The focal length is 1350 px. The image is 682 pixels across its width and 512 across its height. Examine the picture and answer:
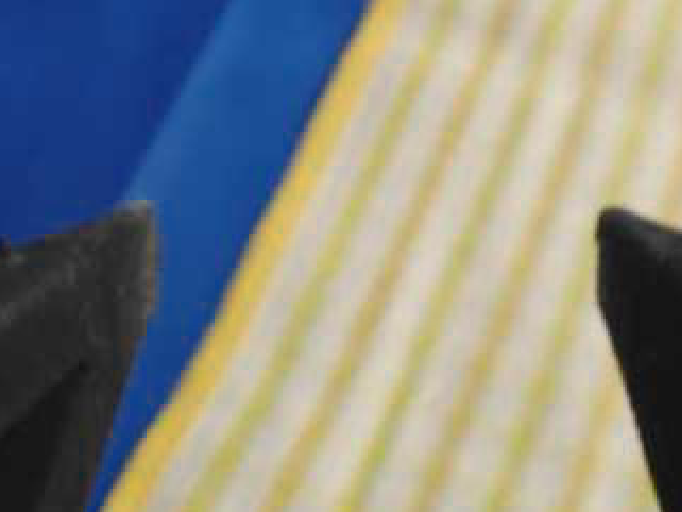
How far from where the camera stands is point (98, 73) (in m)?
0.32

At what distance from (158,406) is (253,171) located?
59 mm

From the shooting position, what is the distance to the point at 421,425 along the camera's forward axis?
0.28 metres

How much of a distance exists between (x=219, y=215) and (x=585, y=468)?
3.81 inches

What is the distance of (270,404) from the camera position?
0.28 m

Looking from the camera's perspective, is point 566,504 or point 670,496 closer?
point 670,496

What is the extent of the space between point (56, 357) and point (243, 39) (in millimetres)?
213

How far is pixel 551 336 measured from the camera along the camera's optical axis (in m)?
0.29

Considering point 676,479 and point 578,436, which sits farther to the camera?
point 578,436

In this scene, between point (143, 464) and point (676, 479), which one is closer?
point (676, 479)

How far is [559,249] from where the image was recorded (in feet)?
0.97

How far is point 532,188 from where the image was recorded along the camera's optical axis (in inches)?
11.90

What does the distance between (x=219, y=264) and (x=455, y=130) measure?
0.06 metres

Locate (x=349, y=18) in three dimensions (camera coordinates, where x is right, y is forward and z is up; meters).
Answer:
(0.002, 0.327, 0.058)

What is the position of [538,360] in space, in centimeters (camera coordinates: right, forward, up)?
(4.1, 28.4, -2.2)

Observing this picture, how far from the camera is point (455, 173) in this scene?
11.97 inches

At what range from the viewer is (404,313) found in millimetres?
289

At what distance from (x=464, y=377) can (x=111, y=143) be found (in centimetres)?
9.8

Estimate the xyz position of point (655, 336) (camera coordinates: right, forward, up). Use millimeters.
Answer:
(31, 134, -8)

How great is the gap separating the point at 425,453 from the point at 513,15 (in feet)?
0.37

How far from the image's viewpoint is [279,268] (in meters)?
0.29
